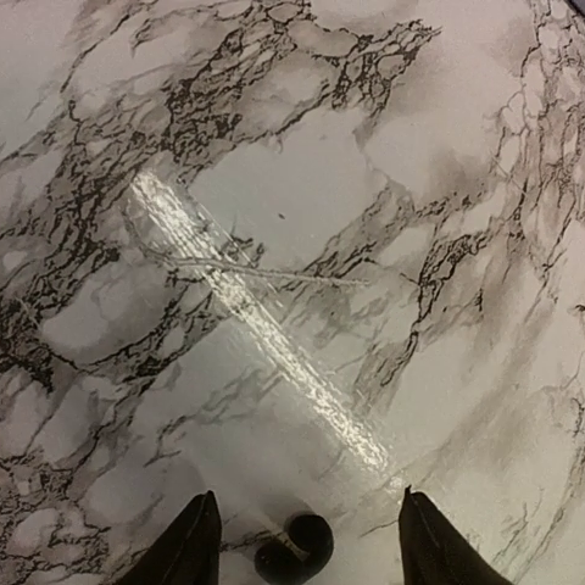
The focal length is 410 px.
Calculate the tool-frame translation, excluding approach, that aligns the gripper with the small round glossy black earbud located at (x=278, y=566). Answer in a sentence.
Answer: Move the gripper 1.0 cm left and 3.8 cm down.
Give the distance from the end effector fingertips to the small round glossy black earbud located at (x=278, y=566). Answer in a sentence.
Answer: It's 4.0 cm.
